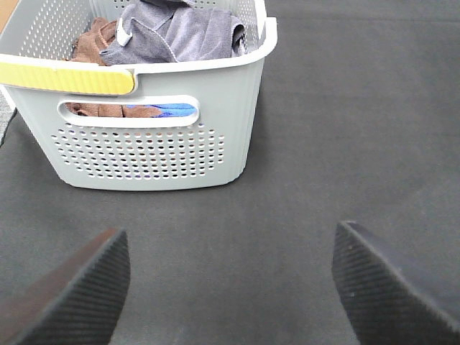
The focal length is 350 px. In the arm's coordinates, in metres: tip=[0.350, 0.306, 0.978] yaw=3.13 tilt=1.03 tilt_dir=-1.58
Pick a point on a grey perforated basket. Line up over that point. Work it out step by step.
Grey perforated basket: at (158, 143)
Going straight down, the gripper lands: below the picture
Gap right in the picture ≈ -0.068 m
Gap up in the picture ≈ 0.185 m
Picture right, in the arm's axes = (cos(yaw), sin(yaw)) = (cos(3.13), sin(3.13)) = (-1.000, 0.012)
Picture up, in the arm's axes = (-sin(yaw), cos(yaw)) = (-0.012, -1.000)
Move = gap right * picture right + gap up * picture up = -0.068 * (-1.000, 0.012) + 0.185 * (-0.012, -1.000) = (0.066, -0.186) m
New position = tip + move = (0.350, 0.306) + (0.066, -0.186) = (0.416, 0.120) m
Distance to move = sqrt(0.066^2 + (-0.186)^2) = 0.197 m
Lined up already (within 0.02 m)? 0.197 >= 0.02, so no
